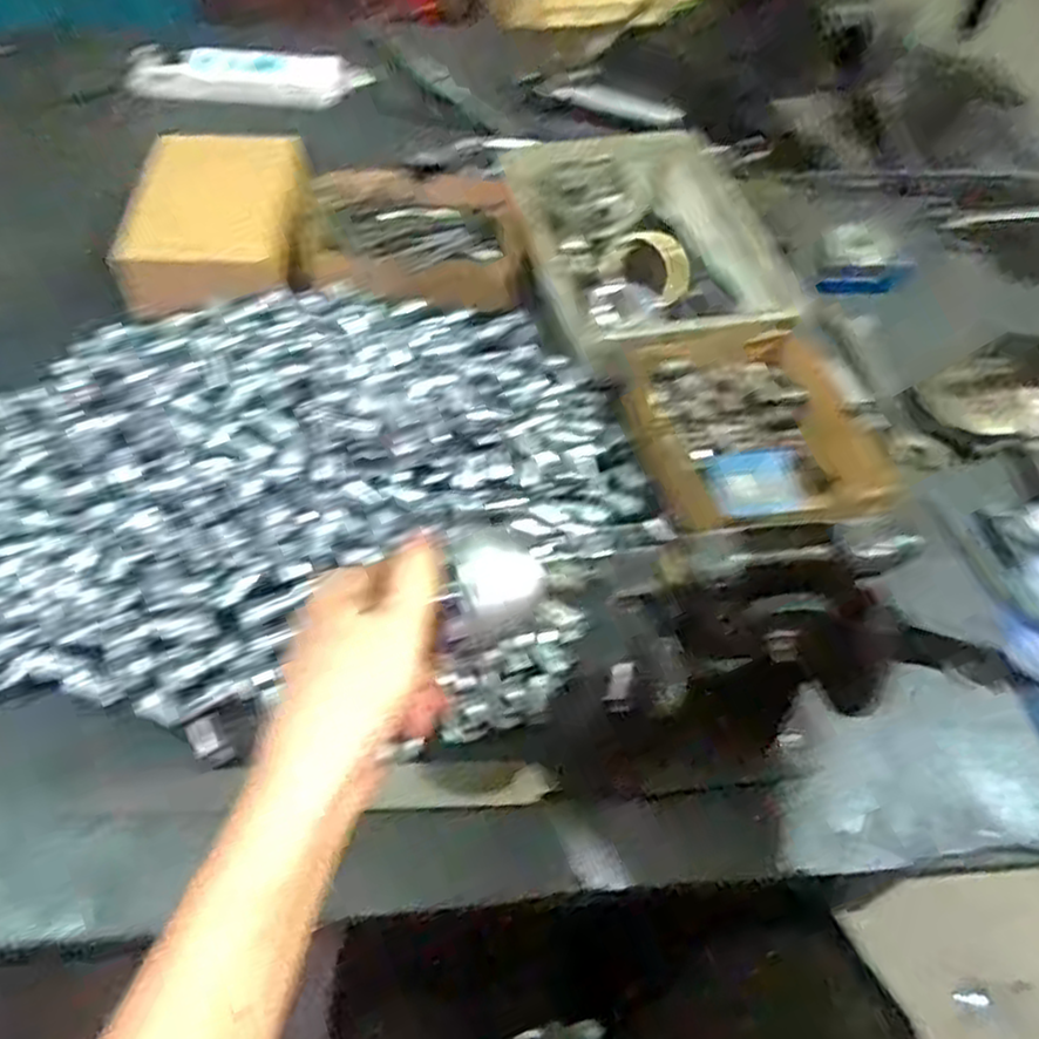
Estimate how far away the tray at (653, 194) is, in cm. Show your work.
Edges: (533, 275), (756, 210)
Real size ≈ 18.4 cm
Size in the image = √((756 − 533)² + (275 − 210)²) = 232 px
Focal length ≈ 870 px
Distance from the camera = focal length × real size ÷ size in the image = 870 × 18.4 ÷ 232 = 69.0 cm
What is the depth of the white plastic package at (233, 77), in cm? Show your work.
Edges: (128, 66), (374, 82)
Real size ≈ 25.0 cm
Size in the image = √((374 − 128)² + (82 − 66)²) = 247 px
Distance from the camera = focal length × real size ÷ size in the image = 870 × 25.0 ÷ 247 = 88.1 cm
